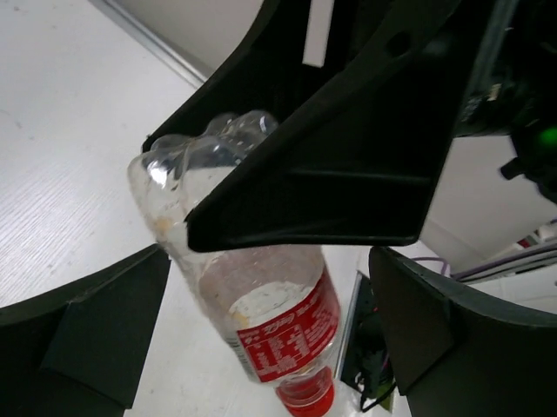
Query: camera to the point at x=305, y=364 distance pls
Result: 137 millimetres.
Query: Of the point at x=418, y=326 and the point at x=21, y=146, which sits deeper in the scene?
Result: The point at x=21, y=146.
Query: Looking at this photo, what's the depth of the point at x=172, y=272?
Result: 442 millimetres.
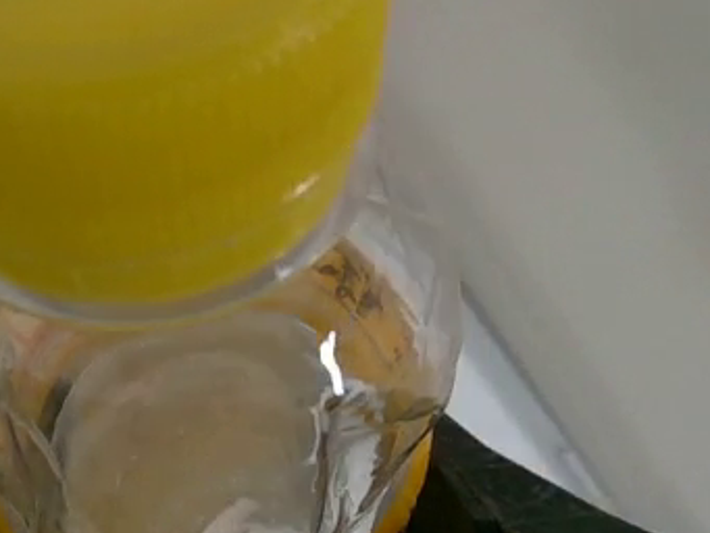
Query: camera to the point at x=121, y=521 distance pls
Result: 83 millimetres.
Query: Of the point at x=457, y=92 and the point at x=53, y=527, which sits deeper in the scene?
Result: The point at x=457, y=92.
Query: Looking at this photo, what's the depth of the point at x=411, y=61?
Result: 585 millimetres.
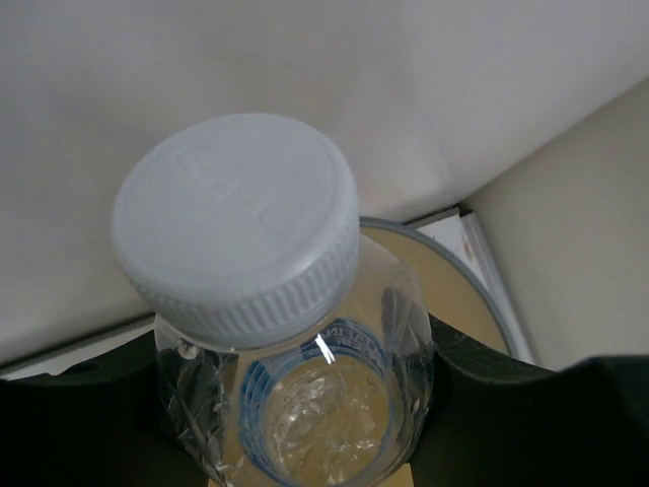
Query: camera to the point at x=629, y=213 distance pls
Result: 439 millimetres.
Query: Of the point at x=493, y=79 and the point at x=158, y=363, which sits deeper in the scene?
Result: The point at x=493, y=79.
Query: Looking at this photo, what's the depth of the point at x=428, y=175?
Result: 376 millimetres.
